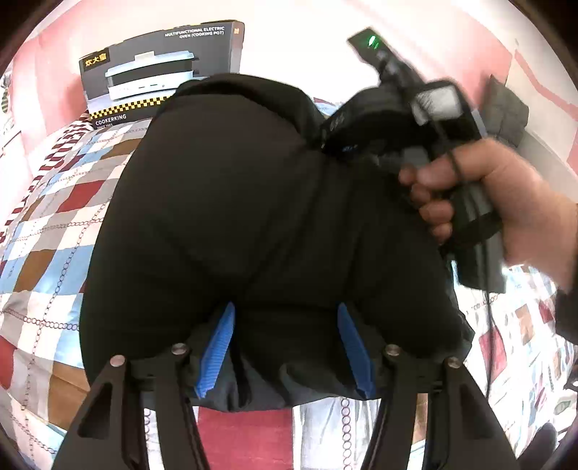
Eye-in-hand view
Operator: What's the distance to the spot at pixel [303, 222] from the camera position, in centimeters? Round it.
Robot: About 11 cm.
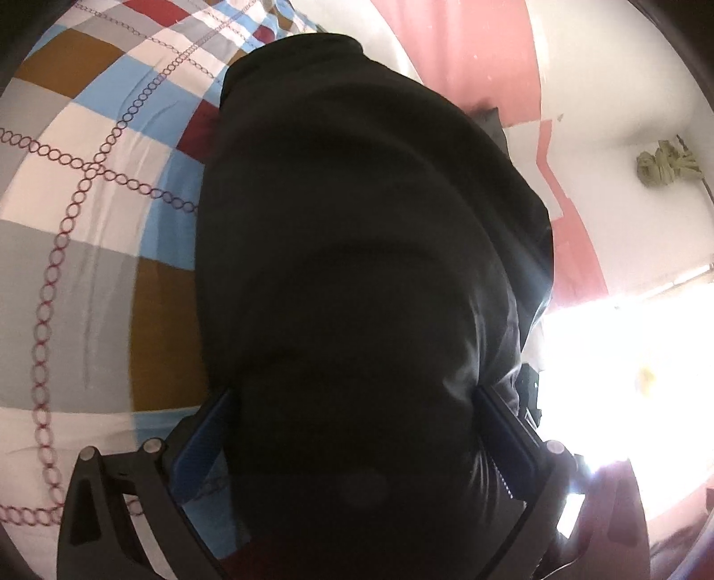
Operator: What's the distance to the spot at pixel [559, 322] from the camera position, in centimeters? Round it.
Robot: About 95 cm.
